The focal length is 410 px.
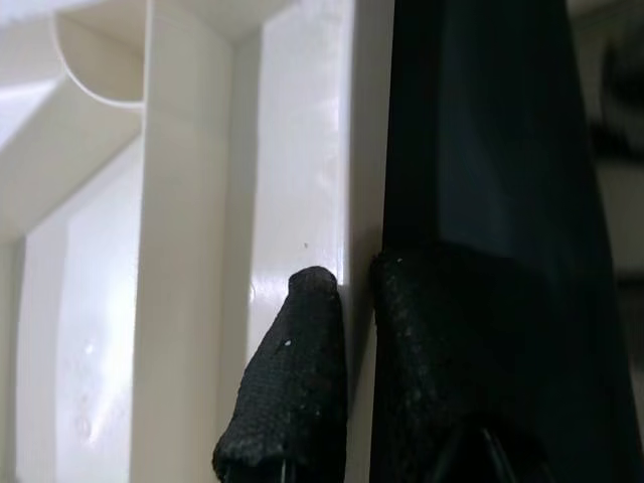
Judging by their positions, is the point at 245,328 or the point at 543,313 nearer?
the point at 543,313

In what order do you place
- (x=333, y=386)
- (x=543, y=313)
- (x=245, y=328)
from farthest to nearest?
(x=245, y=328) > (x=543, y=313) > (x=333, y=386)

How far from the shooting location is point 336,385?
62 millimetres

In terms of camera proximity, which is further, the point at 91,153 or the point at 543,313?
the point at 91,153

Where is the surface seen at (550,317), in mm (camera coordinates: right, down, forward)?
(55, 19, 99)

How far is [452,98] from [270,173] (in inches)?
2.58

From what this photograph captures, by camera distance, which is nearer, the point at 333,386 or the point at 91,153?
the point at 333,386

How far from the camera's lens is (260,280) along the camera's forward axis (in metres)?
0.143

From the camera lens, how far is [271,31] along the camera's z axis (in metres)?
0.151

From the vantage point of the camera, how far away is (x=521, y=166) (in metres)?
0.106

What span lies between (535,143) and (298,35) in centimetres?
8.8

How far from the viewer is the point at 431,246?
11.2 centimetres

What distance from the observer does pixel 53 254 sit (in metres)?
0.233

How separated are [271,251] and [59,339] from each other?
0.525 ft

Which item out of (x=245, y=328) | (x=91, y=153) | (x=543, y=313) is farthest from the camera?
(x=91, y=153)

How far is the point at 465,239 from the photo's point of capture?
0.109 meters

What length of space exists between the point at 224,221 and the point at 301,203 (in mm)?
37

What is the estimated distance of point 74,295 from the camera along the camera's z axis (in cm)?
22.0

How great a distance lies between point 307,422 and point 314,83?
0.114m

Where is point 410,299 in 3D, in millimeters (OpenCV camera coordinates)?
(15, 10, 72)

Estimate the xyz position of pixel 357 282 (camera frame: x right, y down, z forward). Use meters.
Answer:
(0.007, 0.009, 0.093)

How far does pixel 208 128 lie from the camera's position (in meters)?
0.153

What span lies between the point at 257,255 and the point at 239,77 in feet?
0.227
